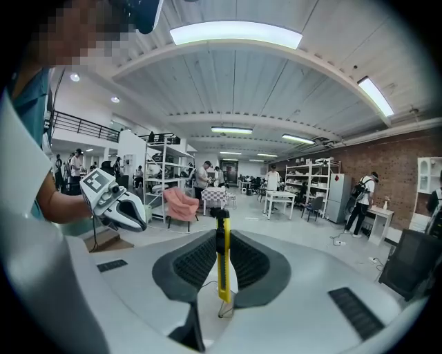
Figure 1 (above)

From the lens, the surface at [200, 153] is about 6.7 metres away.
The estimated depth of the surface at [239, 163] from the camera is 7.0 metres.
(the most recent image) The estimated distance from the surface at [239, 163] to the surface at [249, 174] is 1.0 metres.
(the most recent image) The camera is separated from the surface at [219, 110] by 2.7 metres.
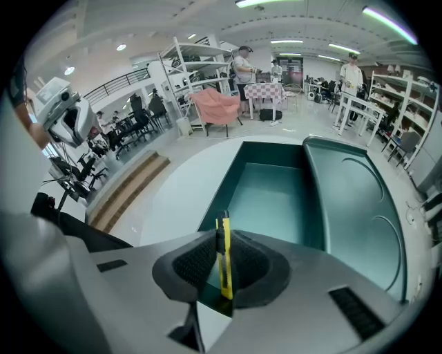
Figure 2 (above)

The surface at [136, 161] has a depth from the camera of 1.7 metres.
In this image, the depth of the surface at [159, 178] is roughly 1.5 metres.
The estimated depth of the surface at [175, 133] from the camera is 2.4 metres.
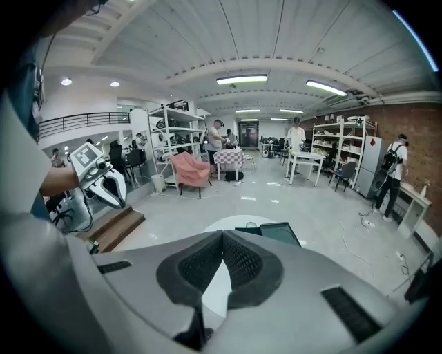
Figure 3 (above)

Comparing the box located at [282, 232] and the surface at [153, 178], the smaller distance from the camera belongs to the box located at [282, 232].
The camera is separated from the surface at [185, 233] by 1.4 metres.
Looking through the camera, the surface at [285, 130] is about 5.8 metres away.
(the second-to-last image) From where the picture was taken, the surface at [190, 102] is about 1.9 metres away.
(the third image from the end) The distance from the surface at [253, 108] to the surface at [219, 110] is 1.0 metres.
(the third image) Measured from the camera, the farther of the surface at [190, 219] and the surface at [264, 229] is the surface at [190, 219].
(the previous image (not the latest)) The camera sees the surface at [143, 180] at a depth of 1.4 metres.
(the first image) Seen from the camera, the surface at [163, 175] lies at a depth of 2.4 metres.
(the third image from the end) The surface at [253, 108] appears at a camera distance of 2.4 metres.
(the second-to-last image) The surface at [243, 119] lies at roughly 2.4 metres from the camera.
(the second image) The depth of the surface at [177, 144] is 2.3 metres.
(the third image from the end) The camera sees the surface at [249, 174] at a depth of 7.0 metres.
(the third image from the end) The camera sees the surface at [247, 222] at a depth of 2.9 metres.
